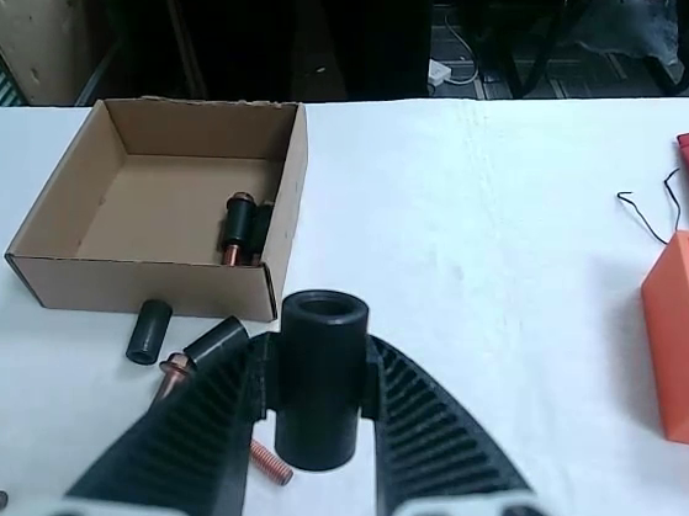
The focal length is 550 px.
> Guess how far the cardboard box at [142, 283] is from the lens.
roughly 31.5 cm
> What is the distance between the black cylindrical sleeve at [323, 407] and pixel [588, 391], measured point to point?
roughly 21.4 cm
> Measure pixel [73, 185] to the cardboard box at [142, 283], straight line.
roughly 10.4 cm
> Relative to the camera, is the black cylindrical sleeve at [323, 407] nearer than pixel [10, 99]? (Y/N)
Y
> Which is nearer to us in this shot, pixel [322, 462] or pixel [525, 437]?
pixel [322, 462]
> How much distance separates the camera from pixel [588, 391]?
roughly 29.7 cm
